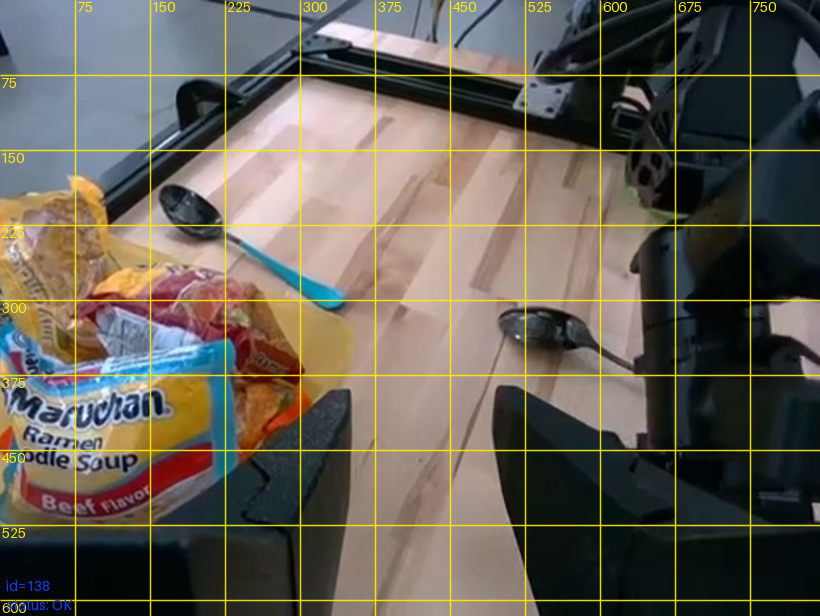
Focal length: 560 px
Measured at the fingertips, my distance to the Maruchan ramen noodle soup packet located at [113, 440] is 0.186 m.
